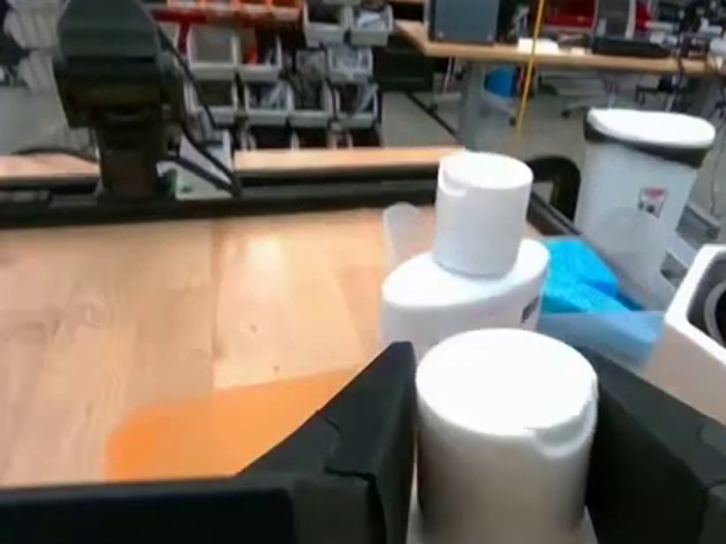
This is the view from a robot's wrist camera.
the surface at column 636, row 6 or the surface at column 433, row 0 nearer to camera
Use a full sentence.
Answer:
Looking at the surface at column 636, row 6 and the surface at column 433, row 0, what sits nearer the lens is the surface at column 433, row 0.
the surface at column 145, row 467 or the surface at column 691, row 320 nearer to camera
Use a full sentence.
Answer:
Looking at the surface at column 145, row 467 and the surface at column 691, row 320, what sits nearer the lens is the surface at column 691, row 320.
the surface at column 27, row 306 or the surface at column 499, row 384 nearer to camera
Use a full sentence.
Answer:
Looking at the surface at column 27, row 306 and the surface at column 499, row 384, what sits nearer the lens is the surface at column 499, row 384.
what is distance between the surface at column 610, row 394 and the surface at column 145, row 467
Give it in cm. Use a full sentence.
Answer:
The vector from the surface at column 610, row 394 to the surface at column 145, row 467 has a length of 19.8 cm.
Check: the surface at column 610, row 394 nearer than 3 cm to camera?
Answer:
no
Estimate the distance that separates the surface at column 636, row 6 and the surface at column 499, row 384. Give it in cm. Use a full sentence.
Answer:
The estimated distance from the surface at column 499, row 384 to the surface at column 636, row 6 is 402.6 cm.
